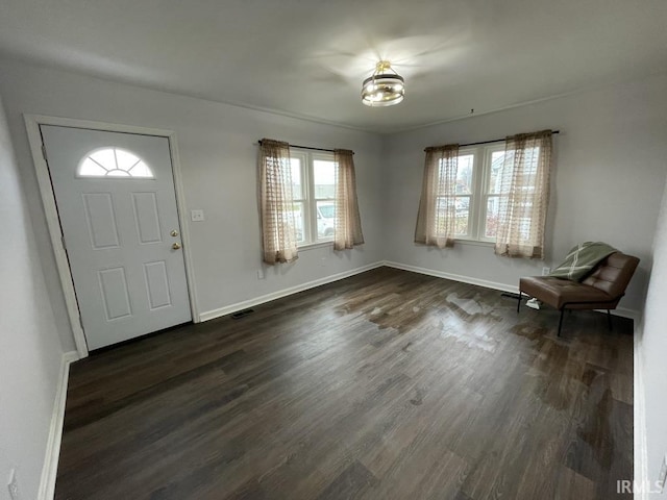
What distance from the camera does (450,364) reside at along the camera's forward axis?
7.47 feet

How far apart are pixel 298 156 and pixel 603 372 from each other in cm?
389

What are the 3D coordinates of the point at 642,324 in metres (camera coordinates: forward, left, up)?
(2.54, -2.87, -0.69)

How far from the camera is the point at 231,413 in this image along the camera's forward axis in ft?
6.01

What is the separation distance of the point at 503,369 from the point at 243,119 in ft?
11.9

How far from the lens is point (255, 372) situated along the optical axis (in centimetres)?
224

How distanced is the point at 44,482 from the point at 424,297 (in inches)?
142

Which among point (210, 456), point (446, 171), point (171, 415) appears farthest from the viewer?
point (446, 171)

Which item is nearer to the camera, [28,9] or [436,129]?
[28,9]

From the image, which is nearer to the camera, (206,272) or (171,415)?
(171,415)

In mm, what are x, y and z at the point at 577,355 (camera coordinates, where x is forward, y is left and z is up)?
(2346, -2097, -908)

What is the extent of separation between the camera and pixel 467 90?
2.83m

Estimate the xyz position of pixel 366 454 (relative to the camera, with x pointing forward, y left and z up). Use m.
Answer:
(1.51, -0.18, -1.13)

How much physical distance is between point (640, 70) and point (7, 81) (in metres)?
5.22

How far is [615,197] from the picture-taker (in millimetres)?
2941

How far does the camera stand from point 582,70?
2.44 meters

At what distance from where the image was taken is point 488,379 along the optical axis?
2.08m

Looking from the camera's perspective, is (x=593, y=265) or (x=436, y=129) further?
(x=436, y=129)

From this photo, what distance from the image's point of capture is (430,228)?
4480 mm

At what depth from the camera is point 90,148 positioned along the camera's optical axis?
2375 millimetres

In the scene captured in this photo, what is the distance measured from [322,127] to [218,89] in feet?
5.57

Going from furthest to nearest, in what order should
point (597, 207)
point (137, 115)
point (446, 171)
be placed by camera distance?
1. point (446, 171)
2. point (597, 207)
3. point (137, 115)

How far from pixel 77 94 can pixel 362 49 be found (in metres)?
2.36
